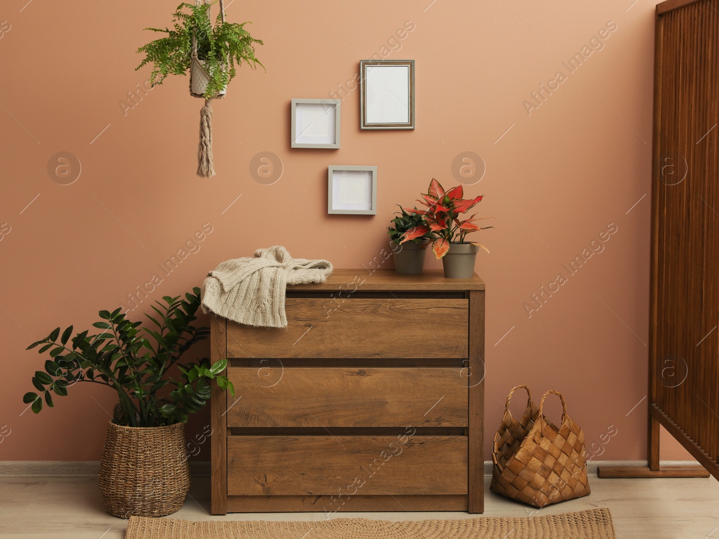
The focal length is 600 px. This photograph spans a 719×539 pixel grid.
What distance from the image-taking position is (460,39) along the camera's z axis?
7.67ft

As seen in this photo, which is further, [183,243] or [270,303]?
[183,243]

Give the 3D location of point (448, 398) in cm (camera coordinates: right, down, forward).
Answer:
(30, 44, 204)

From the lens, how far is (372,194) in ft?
7.77

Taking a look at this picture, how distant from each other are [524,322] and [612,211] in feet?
1.86

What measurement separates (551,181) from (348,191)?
2.66 ft

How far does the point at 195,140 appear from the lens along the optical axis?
2374 millimetres

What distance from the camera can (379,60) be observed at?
91.9 inches

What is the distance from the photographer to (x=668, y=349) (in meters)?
2.28

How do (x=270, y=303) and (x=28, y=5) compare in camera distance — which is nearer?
(x=270, y=303)

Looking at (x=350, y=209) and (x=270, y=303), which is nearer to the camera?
(x=270, y=303)

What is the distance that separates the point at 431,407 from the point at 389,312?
357 mm

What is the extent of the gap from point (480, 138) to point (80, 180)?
1.60 metres

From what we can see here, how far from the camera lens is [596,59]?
234 centimetres

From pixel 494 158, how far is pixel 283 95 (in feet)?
2.85

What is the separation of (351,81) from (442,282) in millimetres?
896

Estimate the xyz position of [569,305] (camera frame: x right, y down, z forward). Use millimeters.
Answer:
(853, 148, 2423)

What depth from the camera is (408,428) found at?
2062 mm

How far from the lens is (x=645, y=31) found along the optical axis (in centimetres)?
233

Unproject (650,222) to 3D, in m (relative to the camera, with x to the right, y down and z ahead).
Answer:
(1.17, -0.19, 2.39)

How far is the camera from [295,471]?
2.06 m
